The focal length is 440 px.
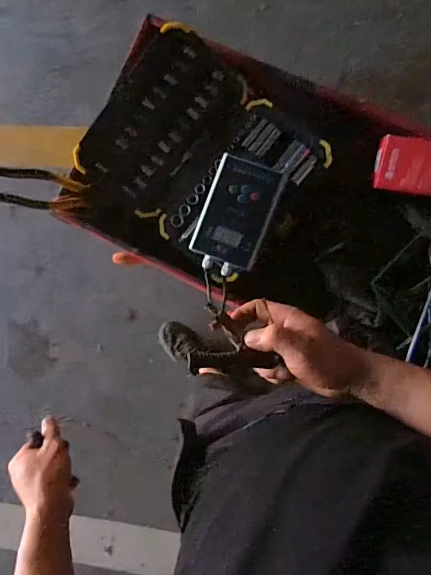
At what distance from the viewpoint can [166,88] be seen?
25.32 inches

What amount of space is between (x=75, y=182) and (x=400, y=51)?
3.606 ft

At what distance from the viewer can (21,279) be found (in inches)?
59.22

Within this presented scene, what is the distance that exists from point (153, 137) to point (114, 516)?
1234mm

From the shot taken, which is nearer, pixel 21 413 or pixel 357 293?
pixel 357 293

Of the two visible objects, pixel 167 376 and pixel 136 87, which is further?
pixel 167 376

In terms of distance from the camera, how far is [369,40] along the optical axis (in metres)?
1.330

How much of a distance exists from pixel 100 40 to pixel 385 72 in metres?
0.937

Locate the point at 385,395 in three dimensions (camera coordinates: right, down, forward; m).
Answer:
(0.155, 0.099, 0.402)

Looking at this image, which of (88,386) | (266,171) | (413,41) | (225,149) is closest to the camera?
(266,171)

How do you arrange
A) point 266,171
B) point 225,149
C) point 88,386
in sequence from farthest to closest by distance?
point 88,386 > point 225,149 > point 266,171

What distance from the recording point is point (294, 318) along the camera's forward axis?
42.7 cm

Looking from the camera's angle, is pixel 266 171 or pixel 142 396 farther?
pixel 142 396

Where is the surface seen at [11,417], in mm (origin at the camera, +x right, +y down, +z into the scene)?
(-702, 448, 1499)

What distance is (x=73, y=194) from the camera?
26.46 inches

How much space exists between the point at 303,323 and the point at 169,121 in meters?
0.399

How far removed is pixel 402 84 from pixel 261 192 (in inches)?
39.66

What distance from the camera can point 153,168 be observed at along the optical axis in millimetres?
670

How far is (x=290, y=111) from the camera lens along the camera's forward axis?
660 millimetres

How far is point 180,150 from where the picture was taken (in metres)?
0.667

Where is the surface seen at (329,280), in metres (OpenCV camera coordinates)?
(0.171, -0.011, 0.662)

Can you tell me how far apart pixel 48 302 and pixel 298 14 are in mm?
1279

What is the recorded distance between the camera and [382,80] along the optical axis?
1.368 meters
